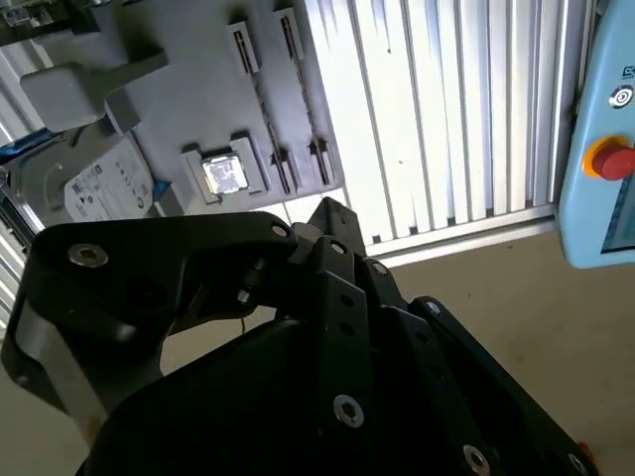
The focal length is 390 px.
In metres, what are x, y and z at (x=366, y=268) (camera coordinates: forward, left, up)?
(0.120, -0.015, -0.009)

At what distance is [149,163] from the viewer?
1.176 ft

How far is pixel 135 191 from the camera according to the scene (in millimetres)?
327

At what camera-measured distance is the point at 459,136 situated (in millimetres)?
360

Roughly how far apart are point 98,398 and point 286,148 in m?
0.310

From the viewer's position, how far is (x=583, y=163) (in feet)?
1.088

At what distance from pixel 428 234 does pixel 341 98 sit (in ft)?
0.558

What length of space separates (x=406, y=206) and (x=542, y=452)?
0.335m

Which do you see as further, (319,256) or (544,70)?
(544,70)

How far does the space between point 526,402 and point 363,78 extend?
29.6 cm

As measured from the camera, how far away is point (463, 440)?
66 millimetres

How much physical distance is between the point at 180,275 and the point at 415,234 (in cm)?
36.2

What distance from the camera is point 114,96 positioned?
305 mm

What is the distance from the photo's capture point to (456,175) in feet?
1.248

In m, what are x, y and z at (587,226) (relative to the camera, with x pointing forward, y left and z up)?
(0.368, -0.257, 0.010)

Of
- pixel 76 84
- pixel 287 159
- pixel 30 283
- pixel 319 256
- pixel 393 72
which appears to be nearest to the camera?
pixel 30 283

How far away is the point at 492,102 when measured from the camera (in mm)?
343

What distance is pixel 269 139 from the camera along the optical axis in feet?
1.144

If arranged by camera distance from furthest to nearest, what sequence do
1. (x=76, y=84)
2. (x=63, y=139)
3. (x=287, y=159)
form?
(x=287, y=159) → (x=63, y=139) → (x=76, y=84)

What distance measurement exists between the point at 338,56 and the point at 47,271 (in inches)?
11.98

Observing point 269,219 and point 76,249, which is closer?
point 76,249

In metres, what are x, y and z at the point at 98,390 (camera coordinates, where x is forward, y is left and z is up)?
(0.063, 0.035, -0.025)

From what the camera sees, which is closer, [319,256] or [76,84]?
[319,256]
